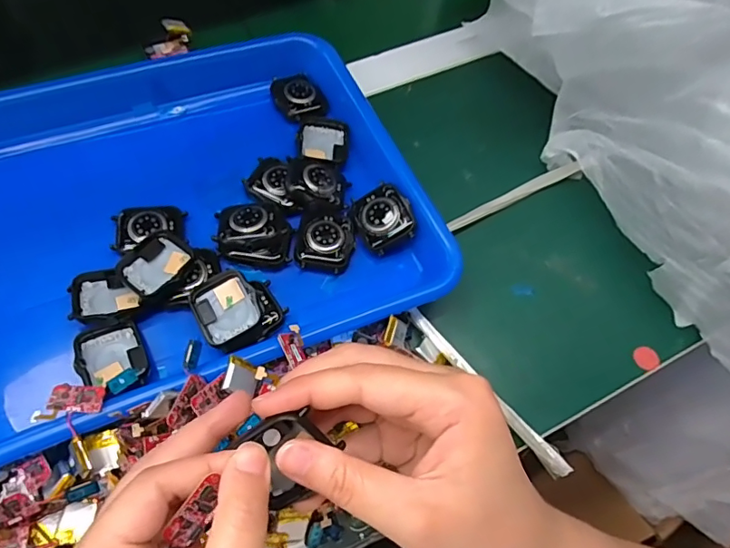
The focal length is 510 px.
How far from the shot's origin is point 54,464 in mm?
242

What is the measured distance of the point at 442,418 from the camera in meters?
0.18

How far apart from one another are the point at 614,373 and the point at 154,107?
0.38 metres

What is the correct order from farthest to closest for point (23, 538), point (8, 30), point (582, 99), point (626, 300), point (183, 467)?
point (8, 30)
point (582, 99)
point (626, 300)
point (23, 538)
point (183, 467)

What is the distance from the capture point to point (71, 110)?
352 mm

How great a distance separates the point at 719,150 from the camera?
34.1 centimetres

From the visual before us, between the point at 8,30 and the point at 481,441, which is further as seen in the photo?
the point at 8,30

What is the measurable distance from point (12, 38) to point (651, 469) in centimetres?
126.0

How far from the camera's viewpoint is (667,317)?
0.38m

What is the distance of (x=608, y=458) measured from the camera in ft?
2.31

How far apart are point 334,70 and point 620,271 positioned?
0.841 feet

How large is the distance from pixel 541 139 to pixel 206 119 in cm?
25.9

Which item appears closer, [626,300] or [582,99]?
[626,300]

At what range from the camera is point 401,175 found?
0.36m

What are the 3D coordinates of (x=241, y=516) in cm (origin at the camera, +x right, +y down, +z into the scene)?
(-4.1, 8.1, 15.9)

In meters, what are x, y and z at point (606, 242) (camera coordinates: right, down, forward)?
(0.170, -0.020, 0.388)

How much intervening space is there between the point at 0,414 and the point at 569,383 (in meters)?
0.36

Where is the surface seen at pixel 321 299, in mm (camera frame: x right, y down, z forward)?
(-29, 18, 323)

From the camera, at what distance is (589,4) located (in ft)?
1.15

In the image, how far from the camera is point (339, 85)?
398mm

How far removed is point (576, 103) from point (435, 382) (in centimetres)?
32.6

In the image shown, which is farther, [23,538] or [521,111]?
[521,111]

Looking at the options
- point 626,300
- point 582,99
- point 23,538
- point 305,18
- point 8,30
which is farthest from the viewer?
point 305,18
